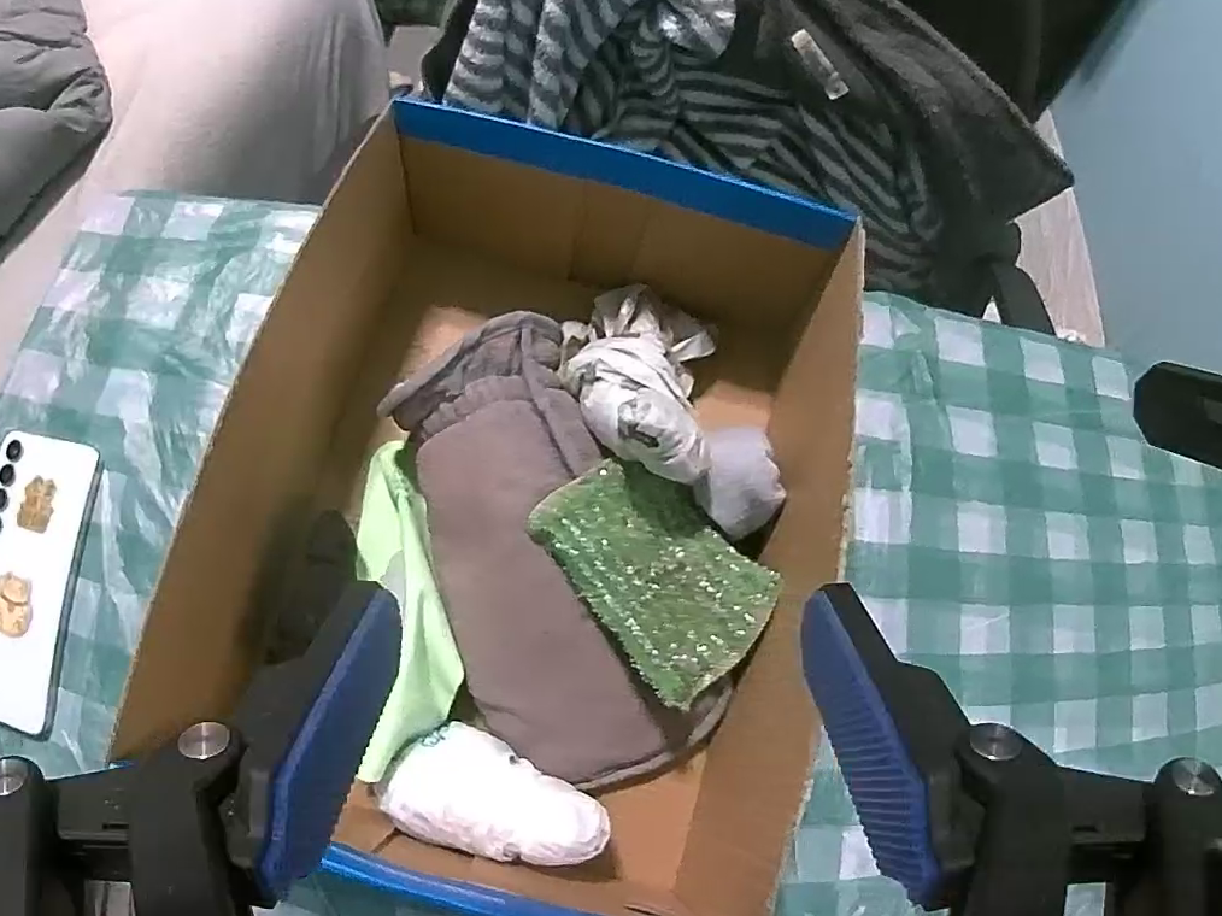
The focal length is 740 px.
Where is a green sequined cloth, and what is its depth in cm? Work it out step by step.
Pixel: (657, 581)
Edge pixels: (570, 483), (741, 666)
Size in the image = √((741 - 570)² + (666 - 483)²) = 250 px
True size ≈ 10.5 cm
Distance from the camera = focal length · true size / size in the image = 740 · 10.5 / 250 = 31.1 cm
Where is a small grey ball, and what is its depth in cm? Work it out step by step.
Pixel: (741, 480)
Edge pixels: (721, 428), (751, 534)
Size in the image = √((751 - 721)² + (534 - 428)²) = 110 px
True size ≈ 4.9 cm
Distance from the camera = focal length · true size / size in the image = 740 · 4.9 / 110 = 33.0 cm
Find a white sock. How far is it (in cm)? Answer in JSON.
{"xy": [500, 806], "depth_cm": 24.9}
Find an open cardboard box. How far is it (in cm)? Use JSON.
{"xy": [627, 166], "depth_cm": 31.7}
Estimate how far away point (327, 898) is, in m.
0.262
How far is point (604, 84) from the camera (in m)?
0.546
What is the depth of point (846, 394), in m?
0.279
